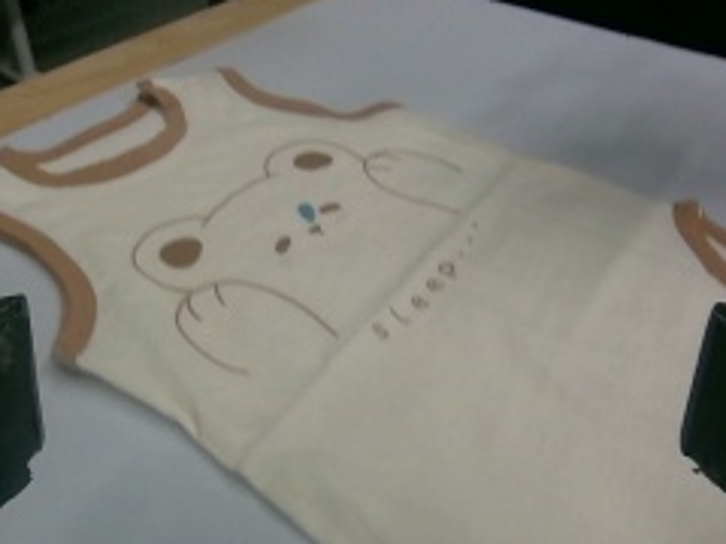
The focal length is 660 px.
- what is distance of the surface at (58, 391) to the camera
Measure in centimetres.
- The surface at (58, 391) sits about 24.9 centimetres away.
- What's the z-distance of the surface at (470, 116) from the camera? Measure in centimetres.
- Approximately 45.3 centimetres.
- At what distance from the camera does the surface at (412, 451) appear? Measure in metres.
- The camera is 0.243 metres from the surface at (412, 451).
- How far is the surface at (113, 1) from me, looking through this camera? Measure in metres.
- 2.231 metres, roughly.
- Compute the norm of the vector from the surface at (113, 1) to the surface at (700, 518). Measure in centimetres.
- About 244.8 centimetres, straight-line.
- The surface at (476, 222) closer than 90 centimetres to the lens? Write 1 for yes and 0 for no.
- 1
